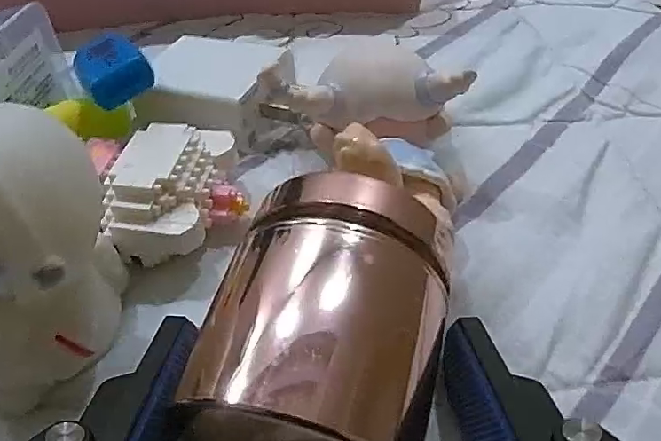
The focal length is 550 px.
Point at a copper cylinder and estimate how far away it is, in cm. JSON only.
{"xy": [307, 388], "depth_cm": 7.9}
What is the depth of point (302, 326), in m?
0.086
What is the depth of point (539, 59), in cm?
20.3
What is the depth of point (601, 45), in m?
0.209
